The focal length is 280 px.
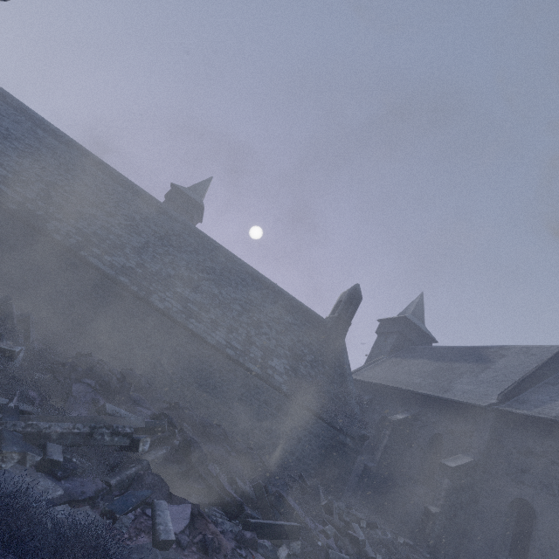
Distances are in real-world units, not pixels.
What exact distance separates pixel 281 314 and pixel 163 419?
12305 mm

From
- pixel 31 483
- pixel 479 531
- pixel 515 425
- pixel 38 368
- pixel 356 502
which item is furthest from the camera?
pixel 356 502

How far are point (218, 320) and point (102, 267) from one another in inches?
213

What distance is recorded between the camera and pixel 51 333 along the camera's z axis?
28.8ft

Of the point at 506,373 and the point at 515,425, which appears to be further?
the point at 506,373

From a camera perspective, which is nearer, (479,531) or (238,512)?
(238,512)

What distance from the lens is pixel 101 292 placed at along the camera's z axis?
11461 millimetres

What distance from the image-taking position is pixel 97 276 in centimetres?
1154

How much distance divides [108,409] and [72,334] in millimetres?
6607

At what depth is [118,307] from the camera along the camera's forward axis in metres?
11.5

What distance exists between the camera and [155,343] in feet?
38.2

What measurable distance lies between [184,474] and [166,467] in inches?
15.9

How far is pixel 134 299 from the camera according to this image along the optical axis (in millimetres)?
11789

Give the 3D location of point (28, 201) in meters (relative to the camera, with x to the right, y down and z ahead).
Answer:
(-10.69, -3.33, 11.90)

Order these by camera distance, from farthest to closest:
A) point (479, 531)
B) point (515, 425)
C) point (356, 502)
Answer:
point (356, 502) → point (515, 425) → point (479, 531)

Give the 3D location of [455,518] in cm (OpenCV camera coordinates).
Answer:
(711, 965, 1129)

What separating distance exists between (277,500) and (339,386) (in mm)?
9852

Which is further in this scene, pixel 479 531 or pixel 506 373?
pixel 506 373

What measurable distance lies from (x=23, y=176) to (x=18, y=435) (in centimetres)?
1428

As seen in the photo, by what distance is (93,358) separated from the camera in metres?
7.66

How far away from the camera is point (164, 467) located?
496cm

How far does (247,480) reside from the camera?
7195 mm

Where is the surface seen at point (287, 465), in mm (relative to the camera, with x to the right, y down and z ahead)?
(359, 8079, 12109)
